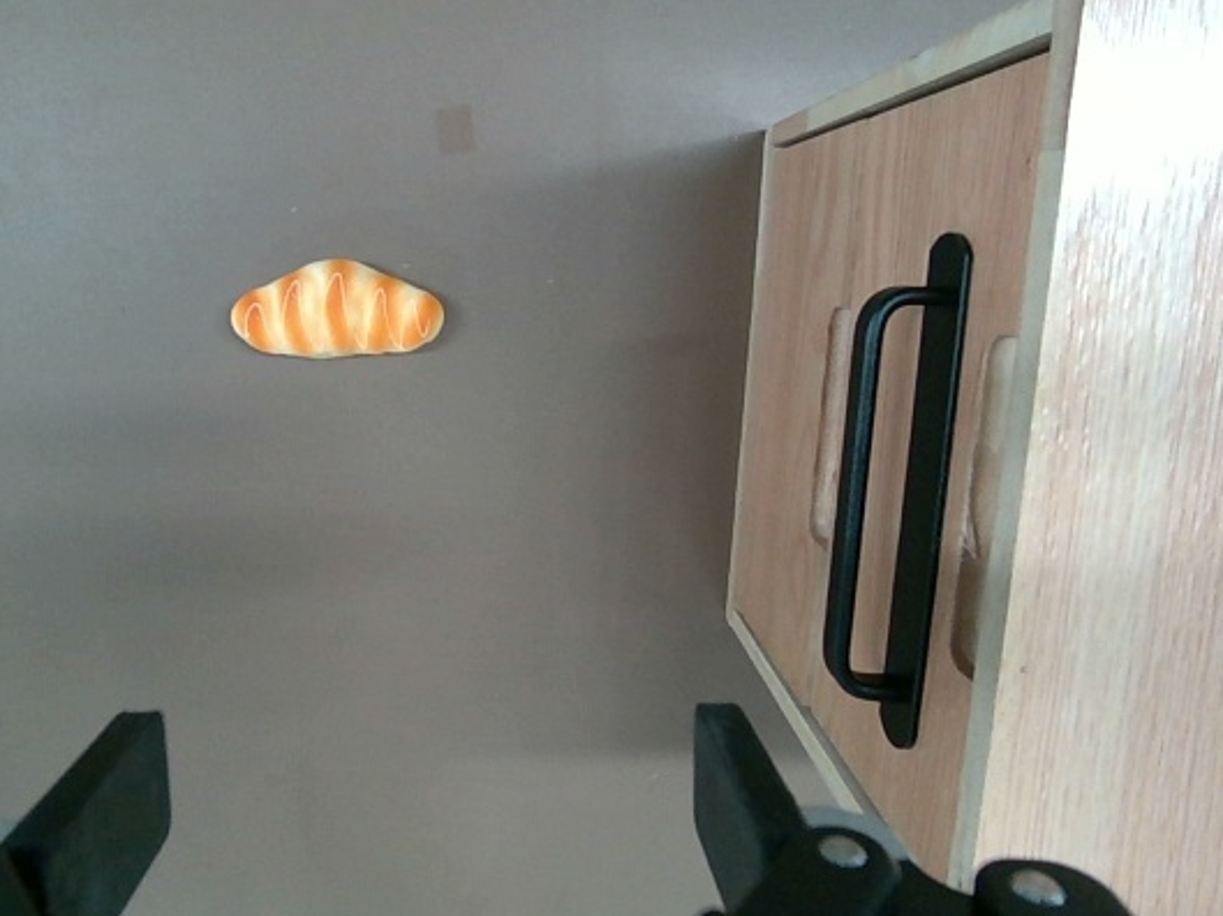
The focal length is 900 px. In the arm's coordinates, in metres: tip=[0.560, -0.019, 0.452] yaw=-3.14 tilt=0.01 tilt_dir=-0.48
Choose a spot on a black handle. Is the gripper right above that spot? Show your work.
Black handle: at (893, 685)
Where the gripper would land: (476, 362)
Offset right in the image: about 0.172 m
Offset up in the image: about -0.098 m
Image right, in the arm's axes = (cos(yaw), sin(yaw)) = (cos(-3.14), sin(-3.14)) = (-1.000, -0.002)
Image up, in the arm's axes = (-sin(yaw), cos(yaw)) = (0.002, -1.000)
Move = offset right * image right + offset up * image up = 0.172 * (-1.000, -0.002) + (-0.098) * (0.002, -1.000) = (-0.172, 0.098) m
Goal = tip + move = (0.560, -0.019) + (-0.172, 0.098) = (0.388, 0.079) m
Distance to move = sqrt((-0.172)^2 + 0.098^2) = 0.198 m
Lined up (within 0.02 m)? 0.198 >= 0.02, so no
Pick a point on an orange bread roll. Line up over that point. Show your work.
Orange bread roll: at (334, 308)
Where the gripper would land: (476, 362)
Offset right in the image: about -0.089 m
Offset up in the image: about 0.040 m
Image right, in the arm's axes = (cos(yaw), sin(yaw)) = (cos(-3.14), sin(-3.14)) = (-1.000, -0.002)
Image up, in the arm's axes = (-sin(yaw), cos(yaw)) = (0.002, -1.000)
Move = offset right * image right + offset up * image up = -0.089 * (-1.000, -0.002) + 0.040 * (0.002, -1.000) = (0.089, -0.040) m
Goal = tip + move = (0.560, -0.019) + (0.089, -0.040) = (0.649, -0.059) m
Distance to move = sqrt(0.089^2 + (-0.040)^2) = 0.098 m
Lined up already (within 0.02 m)? 0.098 >= 0.02, so no
